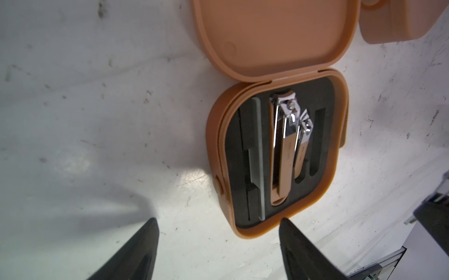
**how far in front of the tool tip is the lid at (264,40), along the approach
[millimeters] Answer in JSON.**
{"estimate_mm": 39}

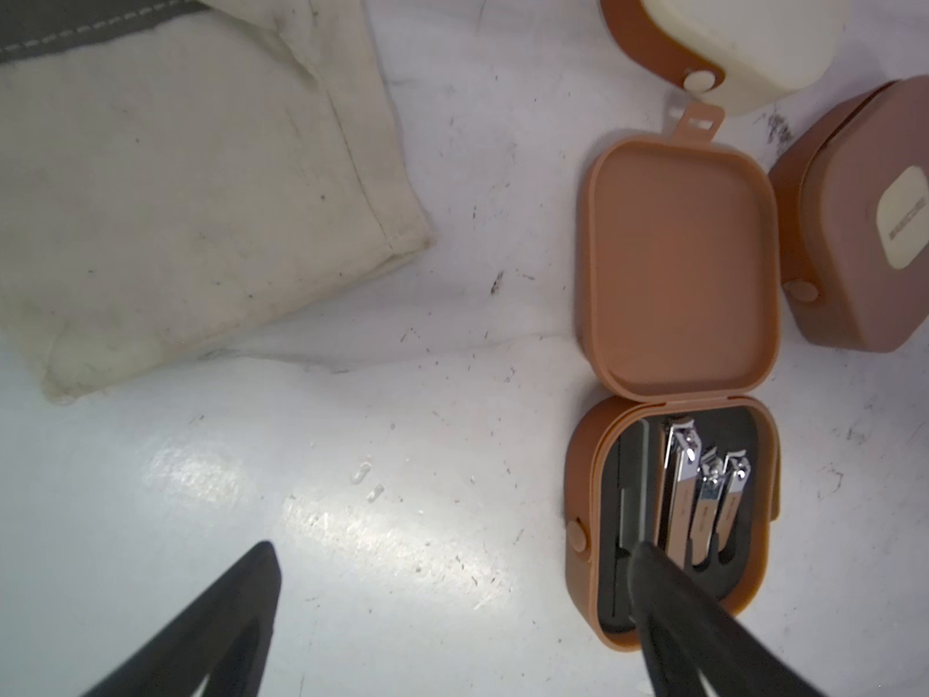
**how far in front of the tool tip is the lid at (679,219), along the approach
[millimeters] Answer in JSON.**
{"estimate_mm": 124}

